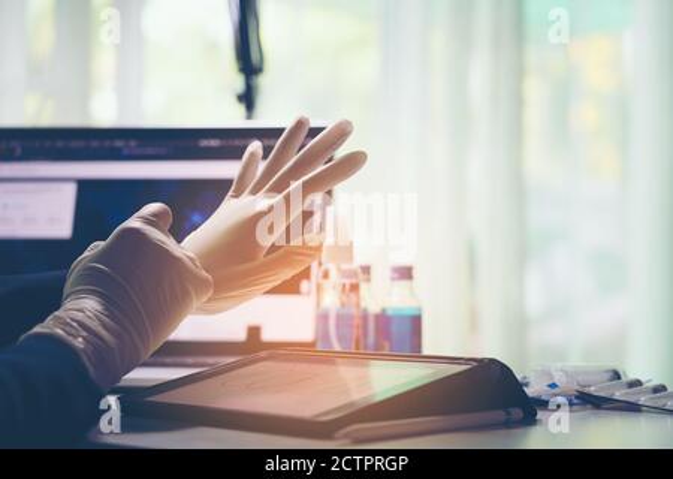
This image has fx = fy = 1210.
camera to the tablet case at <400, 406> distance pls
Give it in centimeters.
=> approximately 71.7 centimeters
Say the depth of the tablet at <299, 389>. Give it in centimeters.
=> approximately 75.5 centimeters
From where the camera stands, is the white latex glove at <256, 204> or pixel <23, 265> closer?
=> the white latex glove at <256, 204>
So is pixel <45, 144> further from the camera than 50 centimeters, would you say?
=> yep
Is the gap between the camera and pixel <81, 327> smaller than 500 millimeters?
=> nope
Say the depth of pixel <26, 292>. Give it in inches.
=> approximately 37.1 inches
